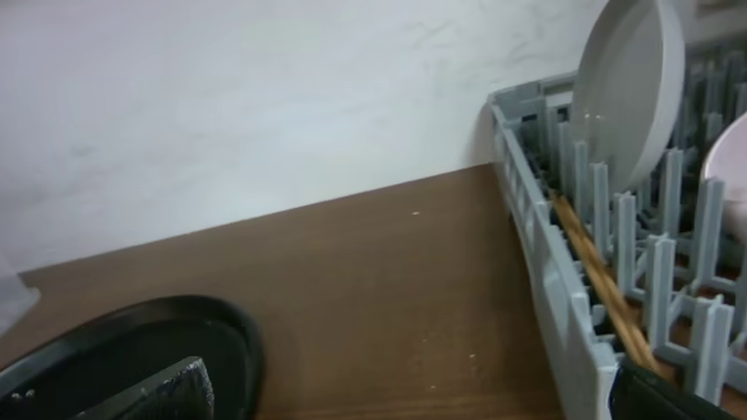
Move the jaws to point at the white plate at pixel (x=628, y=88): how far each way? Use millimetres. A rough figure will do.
Adjust 198 mm to the right and 32 mm up.
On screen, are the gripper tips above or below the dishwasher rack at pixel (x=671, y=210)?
The gripper tips appear below the dishwasher rack at pixel (x=671, y=210) in the picture.
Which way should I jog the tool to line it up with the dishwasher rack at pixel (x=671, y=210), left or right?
Pretty sure it's right.
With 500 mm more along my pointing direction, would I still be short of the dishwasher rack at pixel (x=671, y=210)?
No
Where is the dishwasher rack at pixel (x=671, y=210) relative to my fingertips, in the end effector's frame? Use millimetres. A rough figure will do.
In the gripper's frame, the offset from the fingertips to the dishwasher rack at pixel (x=671, y=210) is 212 mm to the right, 53 mm down and 237 mm forward.
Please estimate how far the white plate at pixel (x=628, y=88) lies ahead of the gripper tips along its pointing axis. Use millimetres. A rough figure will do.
Approx. 317 mm.
